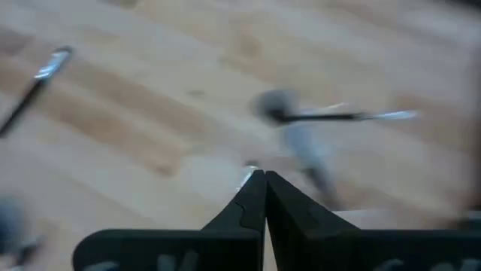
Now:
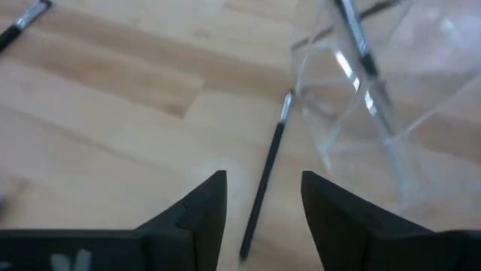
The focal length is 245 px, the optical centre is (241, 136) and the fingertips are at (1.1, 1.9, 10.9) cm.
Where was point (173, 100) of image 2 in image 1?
[163, 161]
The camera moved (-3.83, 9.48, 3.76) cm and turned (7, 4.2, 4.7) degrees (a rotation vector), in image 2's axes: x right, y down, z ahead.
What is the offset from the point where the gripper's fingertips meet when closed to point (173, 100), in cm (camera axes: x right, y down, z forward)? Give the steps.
Same point in image 1: (163, 161)
Lens distortion: small
Corrected for the turn = (163, 161) rotated by (-7, -4.2, -4.7) degrees = (144, 200)
Shift in y = 200 − 100 = 100 px
Pixels from centre = 200 − 136 = 64 px
Depth = (focal length × move down − pixels from centre × move ahead) / shift = (245 × 9.48 − 64 × 3.76) / 100 = (2322.6 − 240.64) / 100 = 2081.96 / 100 = 20.8 cm
Right of the camera = (x − centre x) × depth / focal length = (173 − 241) × 20.8 / 245 = -5.8 cm
Down from the camera = (y − centre y) × depth / focal length = (100 − 136) × 20.8 / 245 = -3.1 cm
Offset = (right, down, depth) − fingertips = (-5.8, -3.1, 20.8) − (1.1, 1.9, 10.9) = (-6.9, -5.0, 9.9) cm
Would the fingertips close on that exact spot? no
